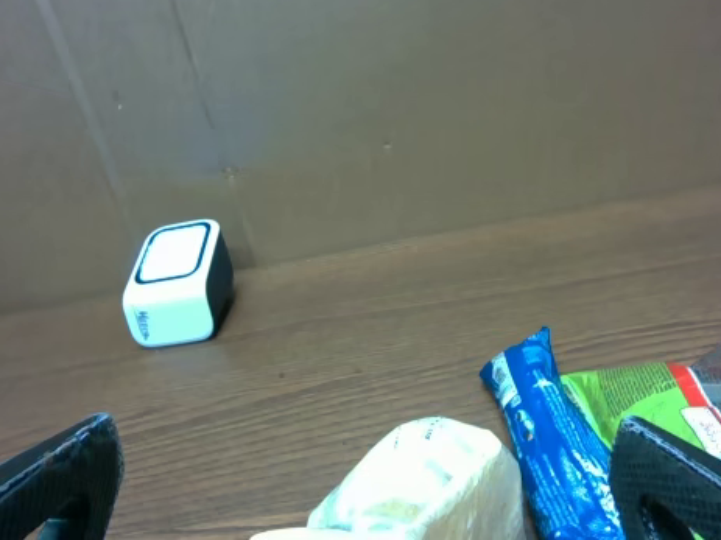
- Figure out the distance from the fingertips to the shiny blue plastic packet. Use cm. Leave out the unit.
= 20.5
